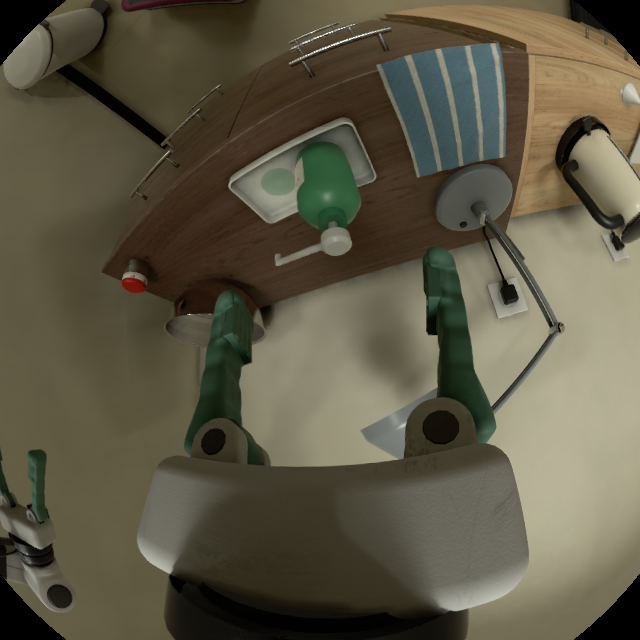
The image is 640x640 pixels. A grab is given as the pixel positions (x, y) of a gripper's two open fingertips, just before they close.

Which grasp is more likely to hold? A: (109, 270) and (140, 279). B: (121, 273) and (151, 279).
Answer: B

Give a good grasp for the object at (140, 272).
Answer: [[120, 271], [152, 279]]

